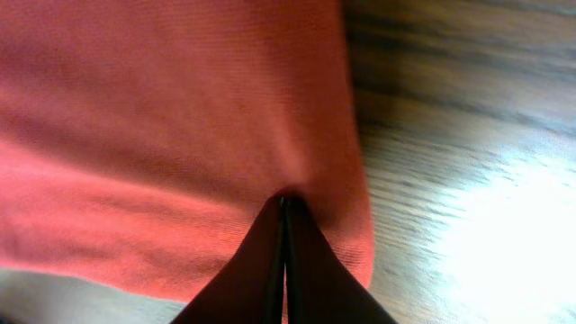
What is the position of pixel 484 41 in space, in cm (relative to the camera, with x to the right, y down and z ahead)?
(4.3, -2.6, 6.3)

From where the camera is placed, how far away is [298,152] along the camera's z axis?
3.48 inches

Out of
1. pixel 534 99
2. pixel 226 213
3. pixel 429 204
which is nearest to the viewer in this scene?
pixel 534 99

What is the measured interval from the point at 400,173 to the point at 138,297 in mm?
165

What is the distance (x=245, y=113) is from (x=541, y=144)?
0.076 meters

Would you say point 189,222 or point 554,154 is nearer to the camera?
point 554,154

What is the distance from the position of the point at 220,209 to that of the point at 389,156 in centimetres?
6.3

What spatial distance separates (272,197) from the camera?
97 millimetres

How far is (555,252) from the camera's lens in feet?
0.264

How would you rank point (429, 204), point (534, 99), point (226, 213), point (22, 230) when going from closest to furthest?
point (534, 99), point (429, 204), point (226, 213), point (22, 230)

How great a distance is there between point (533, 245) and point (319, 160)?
2.54 inches

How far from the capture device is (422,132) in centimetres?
7.6

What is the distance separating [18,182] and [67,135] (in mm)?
57

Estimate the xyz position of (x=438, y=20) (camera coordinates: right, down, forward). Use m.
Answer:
(0.034, -0.031, 0.064)

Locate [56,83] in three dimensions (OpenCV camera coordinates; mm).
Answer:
(-80, -27, 101)

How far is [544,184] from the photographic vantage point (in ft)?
0.240

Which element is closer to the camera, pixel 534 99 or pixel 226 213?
pixel 534 99

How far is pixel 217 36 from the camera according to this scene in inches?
3.04

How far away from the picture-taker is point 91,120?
106 mm

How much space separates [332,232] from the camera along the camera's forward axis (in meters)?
0.100

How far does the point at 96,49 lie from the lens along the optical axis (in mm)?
90

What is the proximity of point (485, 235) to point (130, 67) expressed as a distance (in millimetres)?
119

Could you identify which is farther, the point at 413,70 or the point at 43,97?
the point at 43,97
